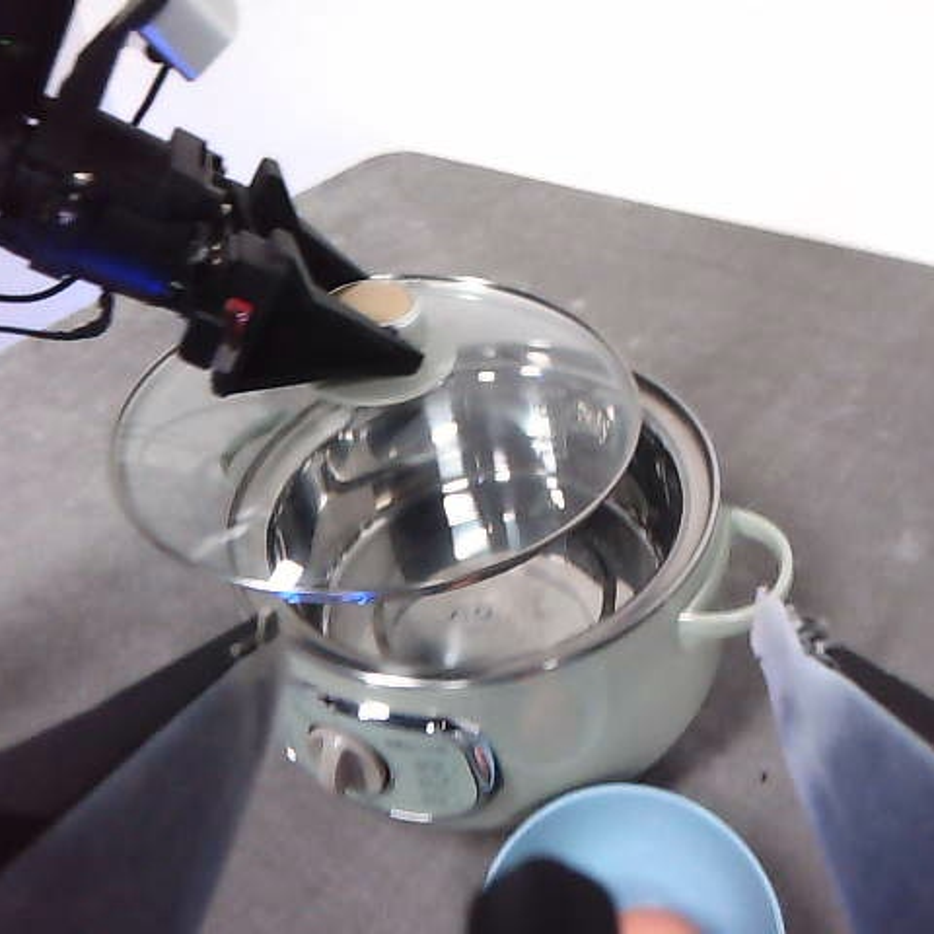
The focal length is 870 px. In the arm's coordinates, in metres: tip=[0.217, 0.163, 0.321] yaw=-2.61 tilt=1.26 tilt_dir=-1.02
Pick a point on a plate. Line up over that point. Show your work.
Plate: pixel (641, 847)
Going straight down, the gripper lands: below the picture
Gap right in the picture ≈ 0.037 m
Gap up in the picture ≈ 0.110 m
Picture right, in the arm's axes = (cos(yaw), sin(yaw)) = (cos(-2.61), sin(-2.61)) = (-0.862, -0.507)
Picture up, in the arm's axes = (-sin(yaw), cos(yaw)) = (0.507, -0.862)
Move = gap right * picture right + gap up * picture up = 0.037 * (-0.862, -0.507) + 0.110 * (0.507, -0.862) = (0.024, -0.114) m
Goal = tip + move = (0.217, 0.163) + (0.024, -0.114) = (0.241, 0.049) m
Length of the move = sqrt(0.024^2 + (-0.114)^2) = 0.116 m
Lined up to begin with (within 0.02 m)? 0.116 >= 0.02, so no
